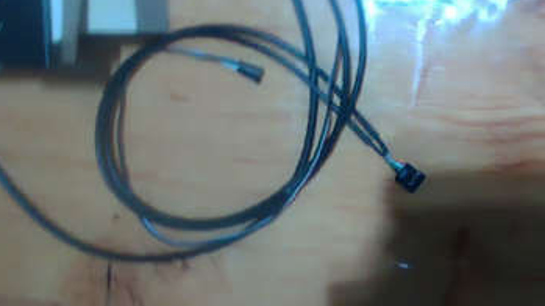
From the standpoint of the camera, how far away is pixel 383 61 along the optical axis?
40.4cm

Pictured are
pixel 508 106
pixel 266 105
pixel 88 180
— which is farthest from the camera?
pixel 88 180

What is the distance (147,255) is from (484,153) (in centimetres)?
21.5

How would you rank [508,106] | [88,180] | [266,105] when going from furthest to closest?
[88,180] > [266,105] > [508,106]

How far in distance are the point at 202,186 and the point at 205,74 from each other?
0.220 feet

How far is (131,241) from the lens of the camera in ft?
1.472

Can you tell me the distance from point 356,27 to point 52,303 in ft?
0.848

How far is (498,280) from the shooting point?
0.404 metres

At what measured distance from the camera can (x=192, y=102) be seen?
430 mm

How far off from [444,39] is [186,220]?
187 millimetres

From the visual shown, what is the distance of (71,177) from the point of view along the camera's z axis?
45.2cm

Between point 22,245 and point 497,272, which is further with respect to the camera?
point 22,245

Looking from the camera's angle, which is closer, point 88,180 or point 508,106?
point 508,106

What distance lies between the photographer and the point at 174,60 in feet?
1.408

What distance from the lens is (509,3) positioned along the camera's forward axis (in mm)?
386

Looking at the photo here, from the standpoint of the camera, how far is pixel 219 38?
1.382ft

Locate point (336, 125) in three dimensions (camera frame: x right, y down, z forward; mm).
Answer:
(37, -16, 407)

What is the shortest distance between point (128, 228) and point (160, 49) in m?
0.111

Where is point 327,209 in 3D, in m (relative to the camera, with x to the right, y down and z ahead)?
(0.032, 0.034, 0.421)

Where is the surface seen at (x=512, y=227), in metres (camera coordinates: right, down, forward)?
(0.140, 0.043, 0.399)

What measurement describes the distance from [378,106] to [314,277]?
11.1 cm

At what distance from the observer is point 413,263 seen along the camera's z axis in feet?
1.358
